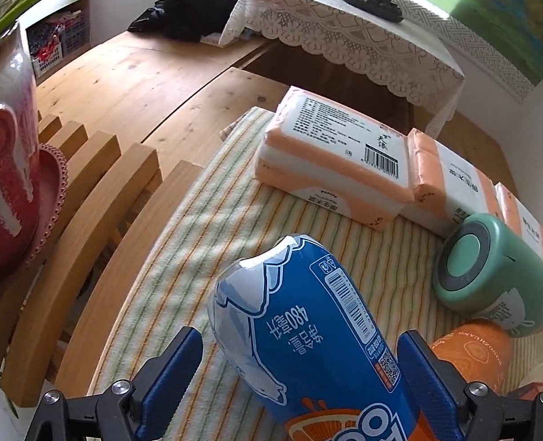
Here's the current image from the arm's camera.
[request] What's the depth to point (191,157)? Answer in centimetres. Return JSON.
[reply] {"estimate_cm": 63.4}
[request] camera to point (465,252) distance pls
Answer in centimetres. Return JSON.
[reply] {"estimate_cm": 17.3}
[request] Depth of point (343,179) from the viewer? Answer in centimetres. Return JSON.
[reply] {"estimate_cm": 17.9}
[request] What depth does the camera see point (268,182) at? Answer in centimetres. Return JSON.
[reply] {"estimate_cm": 19.9}
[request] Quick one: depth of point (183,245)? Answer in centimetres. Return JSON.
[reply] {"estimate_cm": 16.9}
